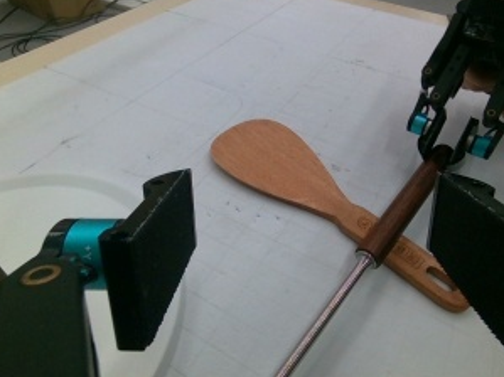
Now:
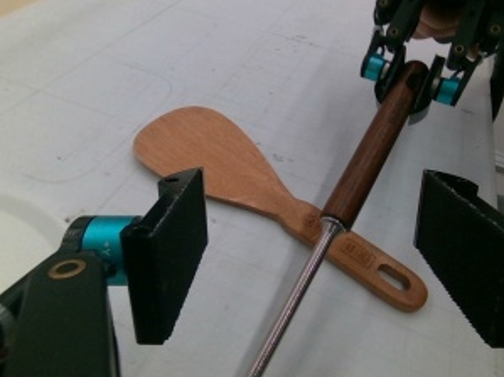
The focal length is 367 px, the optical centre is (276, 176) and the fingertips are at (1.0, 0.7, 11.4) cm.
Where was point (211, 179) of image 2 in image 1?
[276, 181]
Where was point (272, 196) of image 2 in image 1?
[330, 199]
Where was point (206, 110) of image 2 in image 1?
[273, 123]
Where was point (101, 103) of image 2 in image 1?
[183, 113]
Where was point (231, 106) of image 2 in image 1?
[295, 121]
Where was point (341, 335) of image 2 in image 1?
[389, 325]
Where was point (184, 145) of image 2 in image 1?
[253, 152]
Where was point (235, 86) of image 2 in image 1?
[298, 103]
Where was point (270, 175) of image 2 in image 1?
[329, 182]
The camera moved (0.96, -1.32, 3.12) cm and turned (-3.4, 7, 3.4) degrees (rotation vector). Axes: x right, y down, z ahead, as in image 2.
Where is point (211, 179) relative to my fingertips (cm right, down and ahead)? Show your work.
Match in image 1: (276, 181)
Lens distortion: small
Without the rotation = (276, 181) rotated by (3.4, -7, -3.4) degrees = (231, 160)
Parallax in x = 231 - 211 = 20 px
Pixels from centre = 231 - 276 = -45 px
Depth = (focal length * move right - pixels from centre * move ahead) / parallax = (367 * 0.96 - (-45) * 3.12) / 20 = (352.32 - (-140.4)) / 20 = 492.72 / 20 = 24.6 cm
Right of the camera = (x - centre x) * depth / focal length = (211 - 276) * 24.6 / 367 = -4.4 cm
Down from the camera = (y - centre y) * depth / focal length = (179 - 176) * 24.6 / 367 = 0.2 cm
Offset = (right, down, depth) - fingertips = (-4.4, 0.2, 24.6) - (1.0, 0.7, 11.4) = (-5.4, -0.5, 13.2) cm
Between the fingers? no
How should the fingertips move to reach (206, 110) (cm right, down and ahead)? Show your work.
Match in image 1: (273, 123)
Lens distortion: small
Without the rotation = (273, 123) rotated by (3.4, -7, -3.4) degrees = (224, 102)
Parallax in x = 224 - 206 = 18 px
Pixels from centre = 224 - 276 = -52 px
Depth = (focal length * move right - pixels from centre * move ahead) / parallax = (367 * 0.96 - (-52) * 3.12) / 18 = (352.32 - (-162.24)) / 18 = 514.56 / 18 = 28.6 cm
Right of the camera = (x - centre x) * depth / focal length = (206 - 276) * 28.6 / 367 = -5.5 cm
Down from the camera = (y - centre y) * depth / focal length = (110 - 176) * 28.6 / 367 = -5.1 cm
Offset = (right, down, depth) - fingertips = (-5.5, -5.1, 28.6) - (1.0, 0.7, 11.4) = (-6.5, -5.8, 17.2) cm
Between the fingers? no
